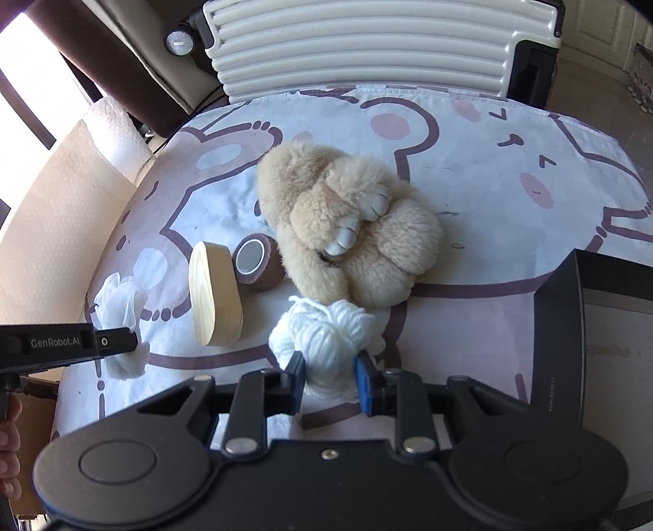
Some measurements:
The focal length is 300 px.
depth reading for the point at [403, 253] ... 18.7 cm
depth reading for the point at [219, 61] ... 32.9 cm
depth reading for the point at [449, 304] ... 21.2 cm
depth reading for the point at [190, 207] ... 31.4 cm
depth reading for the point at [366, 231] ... 19.3 cm
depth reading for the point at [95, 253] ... 34.0 cm
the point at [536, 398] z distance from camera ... 16.0 cm
